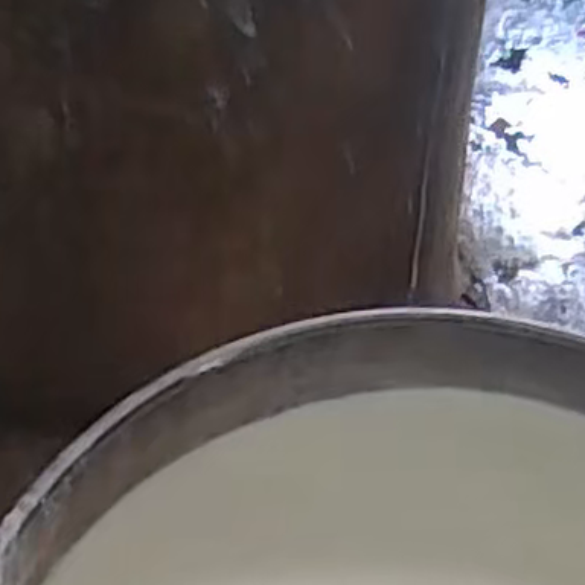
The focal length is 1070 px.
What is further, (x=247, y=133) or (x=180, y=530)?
(x=247, y=133)

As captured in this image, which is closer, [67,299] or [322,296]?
[67,299]

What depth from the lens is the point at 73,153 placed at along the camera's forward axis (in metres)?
1.34

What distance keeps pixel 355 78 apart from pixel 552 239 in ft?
3.63

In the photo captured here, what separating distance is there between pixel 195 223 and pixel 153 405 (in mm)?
608

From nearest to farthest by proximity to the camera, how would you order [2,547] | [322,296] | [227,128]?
[2,547]
[227,128]
[322,296]

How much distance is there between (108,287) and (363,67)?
1.498 ft

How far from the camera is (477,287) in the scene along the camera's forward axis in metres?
2.24

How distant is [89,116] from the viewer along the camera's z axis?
1.31m

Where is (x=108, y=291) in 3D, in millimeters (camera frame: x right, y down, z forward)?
(-249, -2, 1460)

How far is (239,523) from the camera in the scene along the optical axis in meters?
0.94

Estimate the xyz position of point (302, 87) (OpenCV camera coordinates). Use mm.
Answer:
(13, -270, 1398)

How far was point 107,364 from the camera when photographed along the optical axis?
1.51 meters

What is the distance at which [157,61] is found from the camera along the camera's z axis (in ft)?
4.22

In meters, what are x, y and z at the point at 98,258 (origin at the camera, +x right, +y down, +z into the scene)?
(-0.260, -0.047, 1.438)

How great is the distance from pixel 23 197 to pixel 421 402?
2.178 feet

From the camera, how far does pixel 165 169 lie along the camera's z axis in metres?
1.38

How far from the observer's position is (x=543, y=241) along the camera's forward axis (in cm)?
240.9

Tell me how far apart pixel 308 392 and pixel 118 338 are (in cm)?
59.1

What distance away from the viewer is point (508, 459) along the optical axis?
3.250 ft

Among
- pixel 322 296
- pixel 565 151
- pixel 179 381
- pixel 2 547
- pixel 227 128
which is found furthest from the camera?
pixel 565 151

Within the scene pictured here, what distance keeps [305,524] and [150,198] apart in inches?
22.56

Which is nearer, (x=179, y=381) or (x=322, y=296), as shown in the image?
(x=179, y=381)
